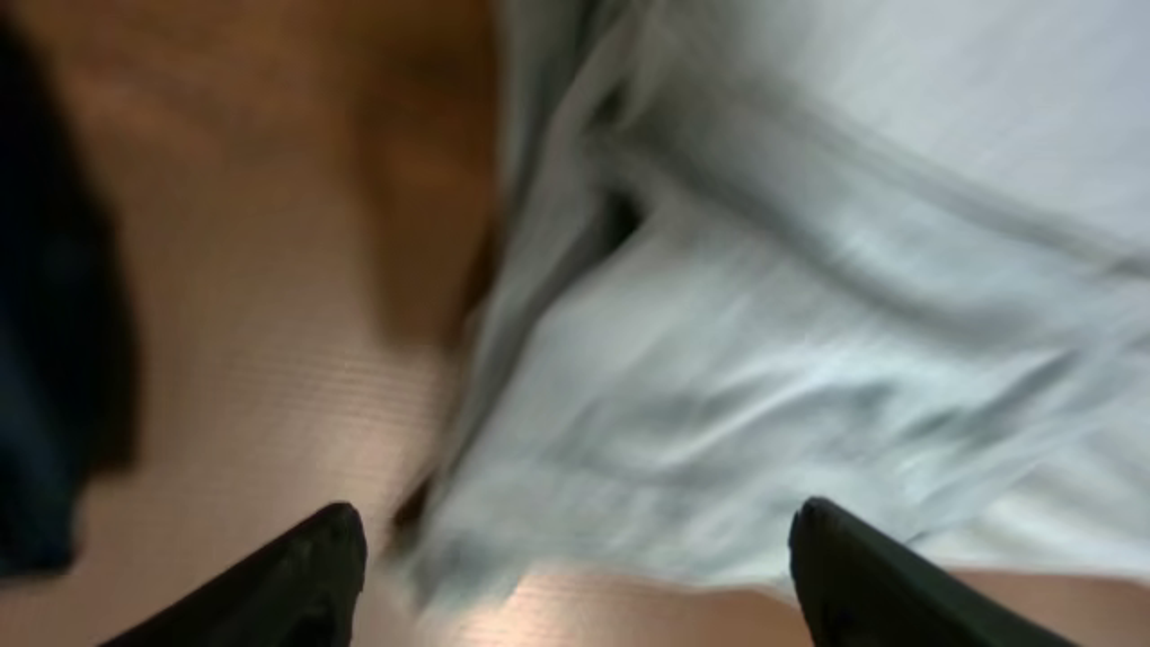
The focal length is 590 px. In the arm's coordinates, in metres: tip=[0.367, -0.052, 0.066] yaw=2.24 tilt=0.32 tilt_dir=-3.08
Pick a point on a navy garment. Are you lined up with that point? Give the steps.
Navy garment: at (65, 331)
Where the gripper would land: (526, 390)
Error right in the picture ≈ -0.100 m
Error up in the picture ≈ 0.025 m
Picture right, in the arm's axes = (cos(yaw), sin(yaw)) = (cos(2.24), sin(2.24)) = (-0.620, 0.784)
Picture up, in the arm's axes = (-sin(yaw), cos(yaw)) = (-0.784, -0.620)
Move = error right * picture right + error up * picture up = -0.100 * (-0.620, 0.784) + 0.025 * (-0.784, -0.620) = (0.042, -0.094) m
Target = tip + move = (0.367, -0.052) + (0.042, -0.094) = (0.409, -0.146) m
Length of the move = sqrt(0.042^2 + (-0.094)^2) = 0.103 m
Lined up (within 0.02 m)? 0.103 >= 0.02, so no
